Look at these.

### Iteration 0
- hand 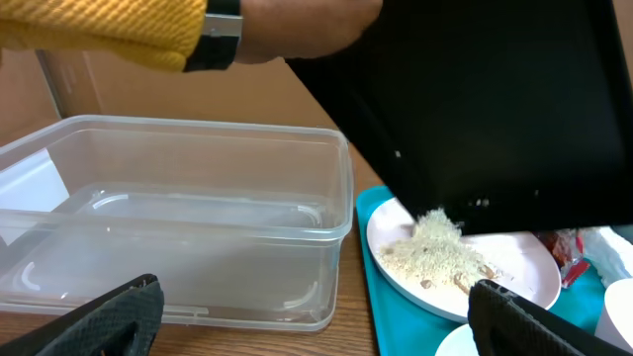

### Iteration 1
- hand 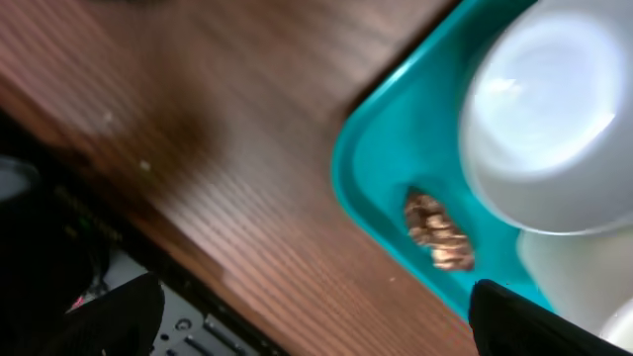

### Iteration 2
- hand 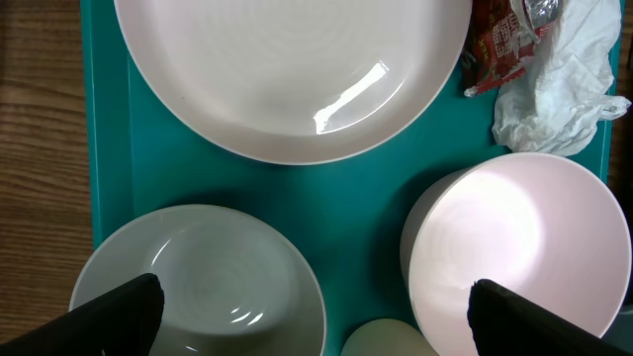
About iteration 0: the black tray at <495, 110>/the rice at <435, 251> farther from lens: rice
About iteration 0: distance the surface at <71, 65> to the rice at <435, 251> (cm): 66.1
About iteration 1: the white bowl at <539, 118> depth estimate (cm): 18.5
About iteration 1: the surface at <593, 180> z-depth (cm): 17.4
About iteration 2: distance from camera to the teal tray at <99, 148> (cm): 17.1
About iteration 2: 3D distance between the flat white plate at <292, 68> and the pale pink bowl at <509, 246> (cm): 17.7
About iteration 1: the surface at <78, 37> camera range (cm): 17.2
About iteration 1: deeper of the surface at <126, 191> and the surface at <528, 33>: surface at <126, 191>
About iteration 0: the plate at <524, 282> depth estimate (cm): 31.0
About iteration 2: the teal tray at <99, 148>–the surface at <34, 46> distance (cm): 7.3
